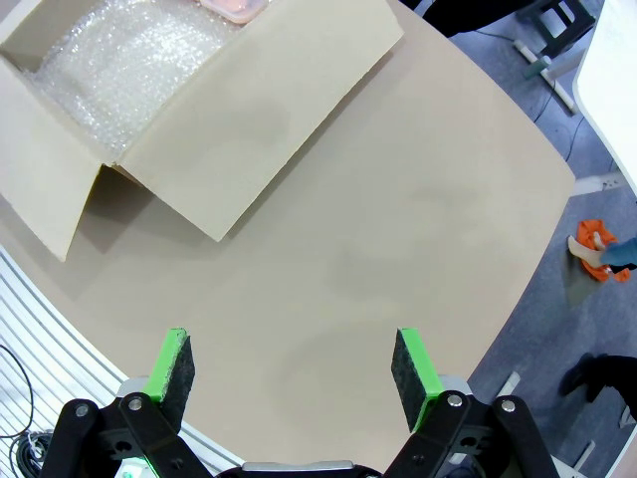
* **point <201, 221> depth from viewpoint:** 332 mm
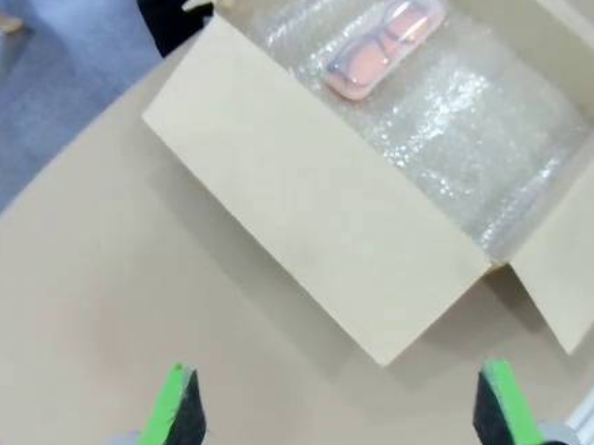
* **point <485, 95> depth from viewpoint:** 507 mm
